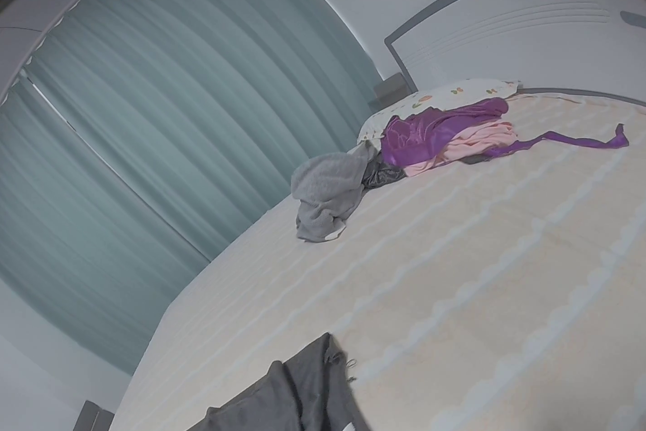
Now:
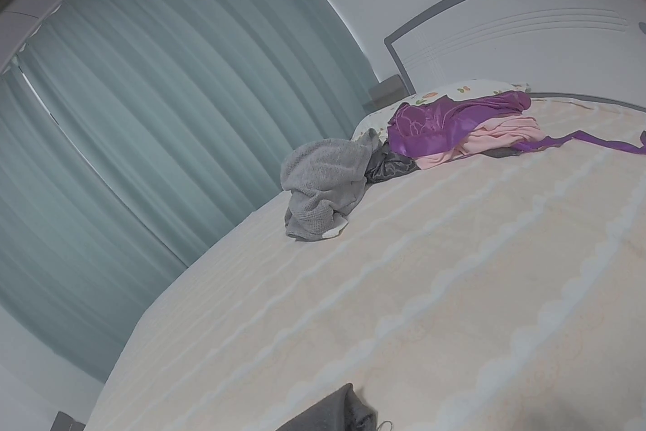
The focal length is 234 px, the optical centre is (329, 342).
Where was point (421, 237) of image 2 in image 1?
[393, 240]
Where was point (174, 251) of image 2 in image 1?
[196, 247]
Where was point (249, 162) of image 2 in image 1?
[262, 162]
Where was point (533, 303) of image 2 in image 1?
[454, 284]
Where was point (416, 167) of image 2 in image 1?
[404, 174]
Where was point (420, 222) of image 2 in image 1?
[396, 227]
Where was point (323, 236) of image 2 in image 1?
[326, 239]
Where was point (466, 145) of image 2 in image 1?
[446, 153]
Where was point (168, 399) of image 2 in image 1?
[206, 368]
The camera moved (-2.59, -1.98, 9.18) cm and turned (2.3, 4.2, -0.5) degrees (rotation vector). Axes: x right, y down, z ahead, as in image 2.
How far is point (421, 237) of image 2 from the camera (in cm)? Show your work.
In image 1: (393, 240)
Lens distortion: too large to triangulate
Estimated depth ≈ 21.4 cm
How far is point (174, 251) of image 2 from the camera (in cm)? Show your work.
In image 1: (196, 247)
Lens distortion: too large to triangulate
Estimated depth ≈ 129.4 cm
